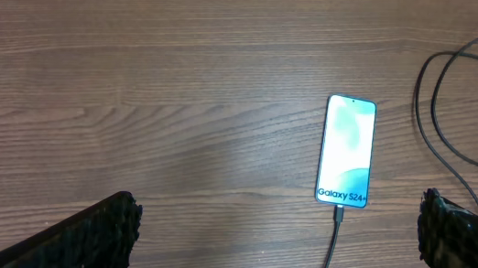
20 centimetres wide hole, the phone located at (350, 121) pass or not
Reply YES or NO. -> YES
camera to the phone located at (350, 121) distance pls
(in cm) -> Roughly 44.6 centimetres from the viewpoint.
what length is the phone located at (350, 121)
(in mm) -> Roughly 157 millimetres at its longest.
